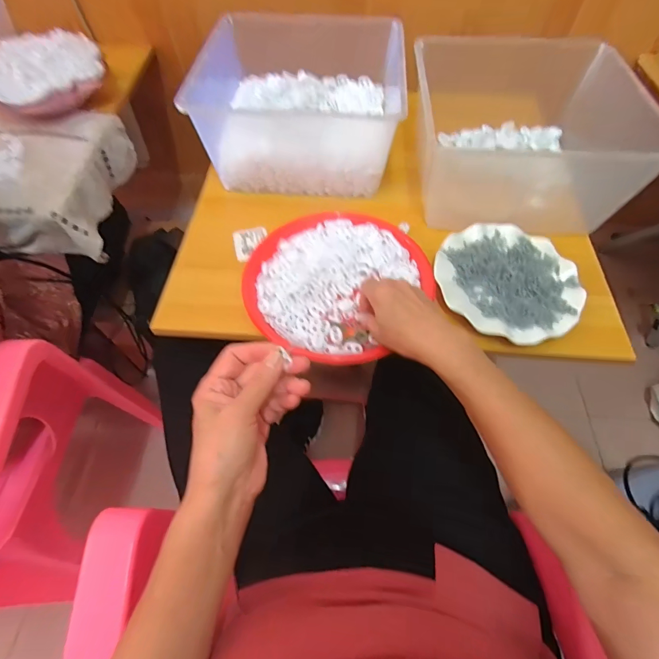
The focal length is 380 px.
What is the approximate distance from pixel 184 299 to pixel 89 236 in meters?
0.239

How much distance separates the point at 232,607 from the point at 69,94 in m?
0.806

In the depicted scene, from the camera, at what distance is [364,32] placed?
0.635 metres

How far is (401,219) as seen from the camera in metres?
0.595

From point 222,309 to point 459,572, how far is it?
1.388ft

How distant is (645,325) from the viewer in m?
1.005

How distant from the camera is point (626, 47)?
2.577 feet

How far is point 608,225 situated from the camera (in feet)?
3.564

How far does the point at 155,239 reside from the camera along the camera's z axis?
84.7 cm

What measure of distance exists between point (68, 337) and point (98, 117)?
0.411 metres

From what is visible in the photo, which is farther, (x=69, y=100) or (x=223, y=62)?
(x=69, y=100)

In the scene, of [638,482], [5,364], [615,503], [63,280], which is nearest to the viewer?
[615,503]

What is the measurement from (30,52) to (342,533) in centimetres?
94.4

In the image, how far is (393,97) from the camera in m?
0.644

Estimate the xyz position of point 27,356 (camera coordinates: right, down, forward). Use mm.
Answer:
(-363, 32, 455)

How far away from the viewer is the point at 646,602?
9.25 inches

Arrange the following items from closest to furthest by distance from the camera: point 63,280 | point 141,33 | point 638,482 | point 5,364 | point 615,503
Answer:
point 615,503 → point 5,364 → point 638,482 → point 63,280 → point 141,33

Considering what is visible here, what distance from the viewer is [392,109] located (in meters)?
0.645

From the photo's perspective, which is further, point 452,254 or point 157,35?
point 157,35

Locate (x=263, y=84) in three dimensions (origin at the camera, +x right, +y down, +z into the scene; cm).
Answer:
(-11.4, -42.4, 65.5)

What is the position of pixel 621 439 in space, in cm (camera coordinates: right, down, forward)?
(75.5, 28.5, 97.8)

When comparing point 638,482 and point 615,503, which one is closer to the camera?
point 615,503
